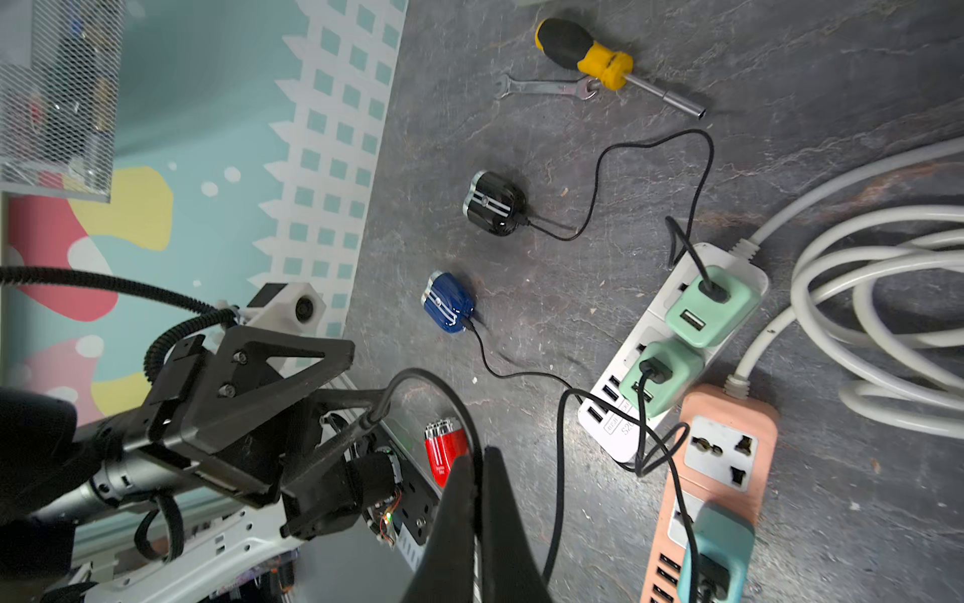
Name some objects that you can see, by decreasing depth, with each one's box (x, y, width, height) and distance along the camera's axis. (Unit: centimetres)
1. blue plug adapter: [421, 271, 53, 63]; 40.5 cm
2. metal wrench: [495, 74, 105, 27]; 32.2 cm
3. yellow black screwdriver: [535, 18, 171, 101]; 31.2 cm
4. white power strip: [578, 243, 191, 219]; 25.7 cm
5. orange power strip: [641, 385, 138, 218]; 21.3 cm
6. green plug adapter: [619, 339, 84, 80]; 19.1 cm
7. green plug adapter: [665, 265, 95, 83]; 18.8 cm
8. blue plug adapter: [677, 502, 78, 101]; 18.2 cm

